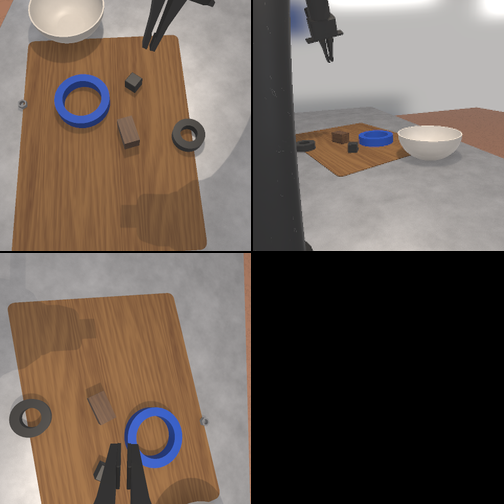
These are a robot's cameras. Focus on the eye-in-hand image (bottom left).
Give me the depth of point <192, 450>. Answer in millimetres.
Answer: About 405 millimetres.
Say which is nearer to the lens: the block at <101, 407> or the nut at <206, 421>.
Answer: The block is nearer the lens.
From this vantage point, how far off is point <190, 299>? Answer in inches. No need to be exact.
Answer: Approximately 18 inches.
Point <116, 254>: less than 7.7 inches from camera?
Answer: No
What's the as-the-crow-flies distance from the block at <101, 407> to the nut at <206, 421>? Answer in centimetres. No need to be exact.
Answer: Estimated: 23 centimetres.
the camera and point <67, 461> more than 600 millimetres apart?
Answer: No
